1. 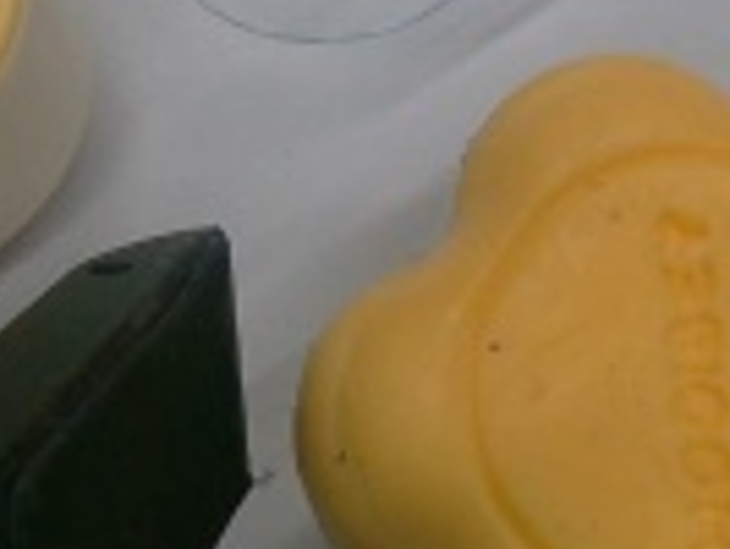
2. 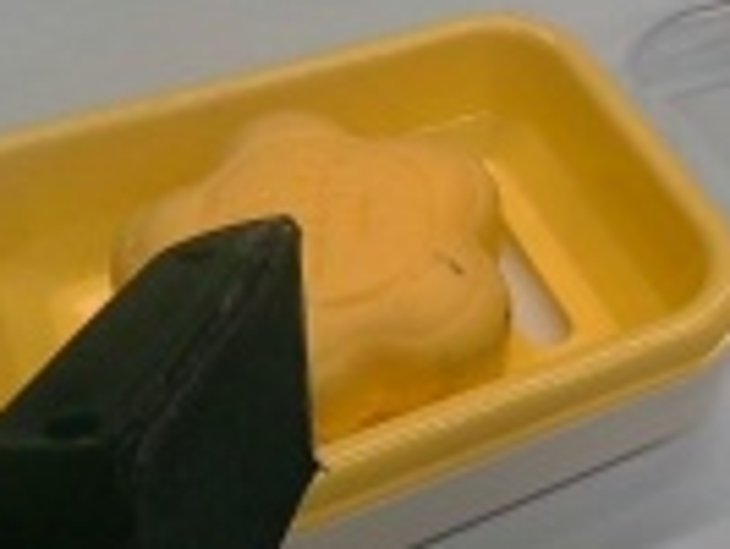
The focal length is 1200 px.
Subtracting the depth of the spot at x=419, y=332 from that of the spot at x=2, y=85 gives 0.105 m.
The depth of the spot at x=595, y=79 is 0.232 m.
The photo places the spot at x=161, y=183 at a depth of 0.236 m.
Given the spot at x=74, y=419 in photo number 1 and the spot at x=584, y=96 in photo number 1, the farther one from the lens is the spot at x=584, y=96 in photo number 1.
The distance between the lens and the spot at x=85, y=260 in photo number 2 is 0.236 m.
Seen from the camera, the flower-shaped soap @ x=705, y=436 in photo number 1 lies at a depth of 0.085 m.
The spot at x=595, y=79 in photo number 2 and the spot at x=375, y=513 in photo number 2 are 0.099 m apart.
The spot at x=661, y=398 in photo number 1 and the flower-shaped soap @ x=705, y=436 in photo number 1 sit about 0.004 m from each other.
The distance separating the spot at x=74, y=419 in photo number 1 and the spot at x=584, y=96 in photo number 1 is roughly 0.049 m.
